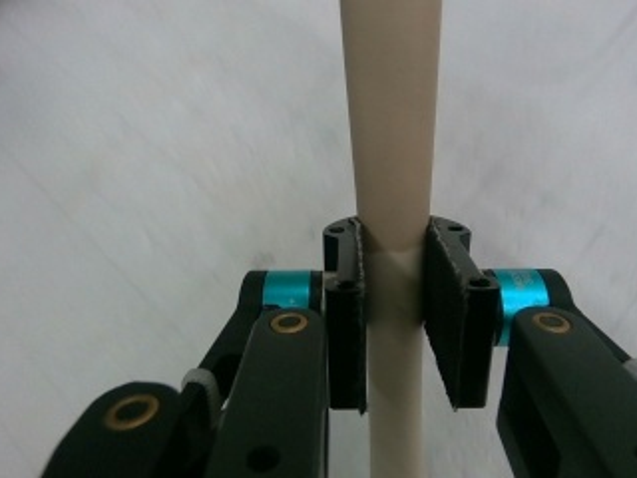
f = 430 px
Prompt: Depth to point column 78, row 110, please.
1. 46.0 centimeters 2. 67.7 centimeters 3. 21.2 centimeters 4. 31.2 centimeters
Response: 3.

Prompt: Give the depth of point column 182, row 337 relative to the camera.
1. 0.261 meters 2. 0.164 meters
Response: 2.

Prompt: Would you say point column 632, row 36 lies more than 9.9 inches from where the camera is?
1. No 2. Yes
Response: 1.

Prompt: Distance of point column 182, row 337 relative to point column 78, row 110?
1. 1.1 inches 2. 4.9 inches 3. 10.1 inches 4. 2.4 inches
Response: 2.

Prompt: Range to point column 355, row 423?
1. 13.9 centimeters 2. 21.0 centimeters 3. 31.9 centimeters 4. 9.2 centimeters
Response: 1.

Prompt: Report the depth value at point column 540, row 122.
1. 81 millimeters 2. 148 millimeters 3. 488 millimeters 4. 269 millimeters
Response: 2.

